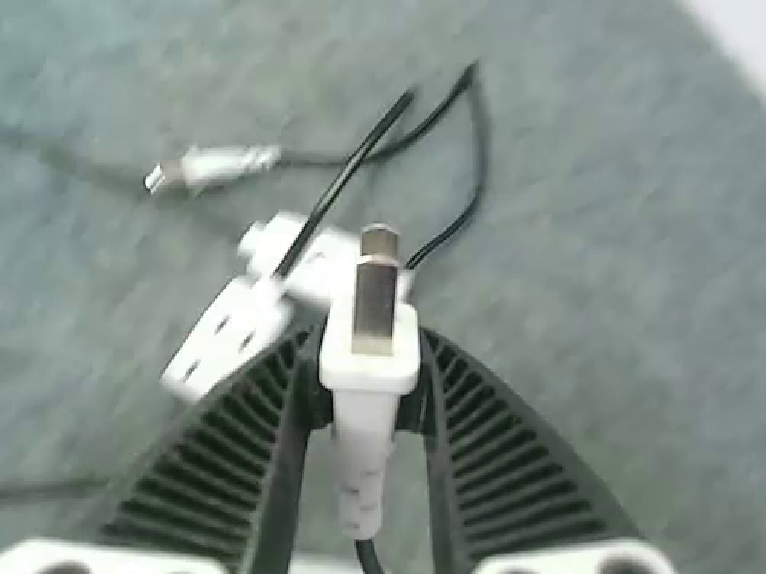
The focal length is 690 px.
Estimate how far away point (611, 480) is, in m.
0.322
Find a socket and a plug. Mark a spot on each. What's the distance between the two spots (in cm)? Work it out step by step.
Socket: at (220, 333), depth ≈ 28.1 cm
Plug: at (366, 307), depth ≈ 11.4 cm
Offset across the image ≈ 7.7 cm
Depth offset = 28.1 − 11.4 = 16.7 cm
Distance = √(offset across the image² + depth offset²) = √(7.7² + 16.7²) = 18.4 cm
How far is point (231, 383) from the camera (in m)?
0.106
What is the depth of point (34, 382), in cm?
28.1
